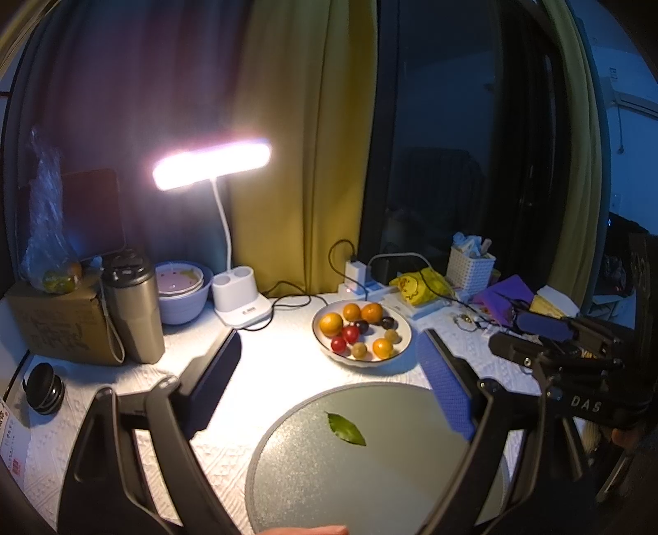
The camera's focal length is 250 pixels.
**Am I right that the spot at pixel (198, 345) is closer to the camera than the spot at pixel (352, 303), or not? (yes/no)**
yes

**For this image, is the camera closer to the spot at pixel (440, 293) or not, when compared with the spot at pixel (262, 191)? (yes/no)**
no

**What distance is the spot at pixel (217, 331) from the camera at?**
420 mm

**How far does the spot at pixel (248, 154) lie from the point of view of this shot?**
292 mm

**Estimate depth: the spot at pixel (250, 240).**
481 mm

**Find the distance between the spot at pixel (262, 191) and the spot at pixel (352, 303).**
273 mm

